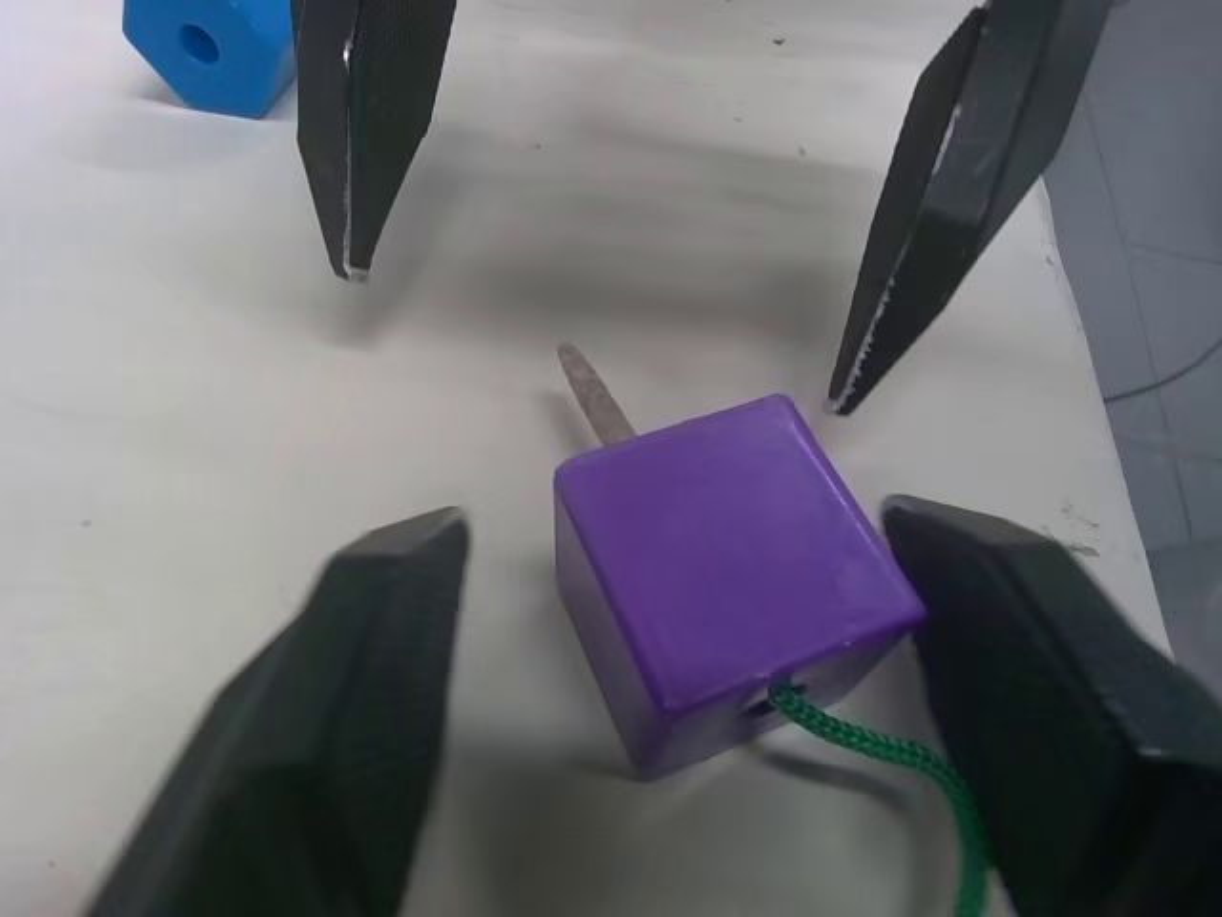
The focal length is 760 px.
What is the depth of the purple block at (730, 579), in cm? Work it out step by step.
Real size ≈ 3.1 cm
Edge pixels: (666, 428), (775, 682)
Size in the image = √((775 - 666)² + (682 - 428)²) = 276 px
Distance from the camera = focal length · real size / size in the image = 760 · 3.1 / 276 = 8.5 cm
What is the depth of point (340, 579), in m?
0.073
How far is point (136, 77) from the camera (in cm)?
16.5
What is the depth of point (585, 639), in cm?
9.5
